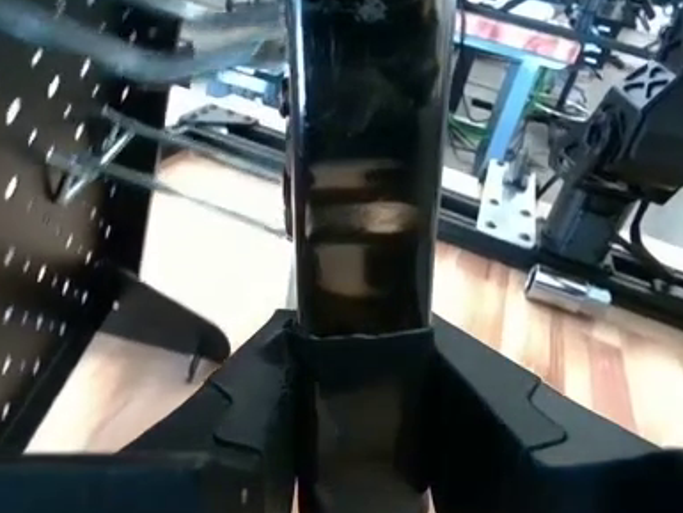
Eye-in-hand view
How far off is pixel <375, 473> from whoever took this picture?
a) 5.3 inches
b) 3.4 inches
b
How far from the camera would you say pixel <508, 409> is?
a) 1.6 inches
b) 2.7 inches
b
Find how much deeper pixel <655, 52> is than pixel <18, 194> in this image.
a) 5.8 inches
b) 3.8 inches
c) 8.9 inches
c
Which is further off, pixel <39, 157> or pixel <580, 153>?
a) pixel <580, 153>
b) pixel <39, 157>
a
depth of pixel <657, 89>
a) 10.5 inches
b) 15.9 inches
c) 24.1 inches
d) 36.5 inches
b
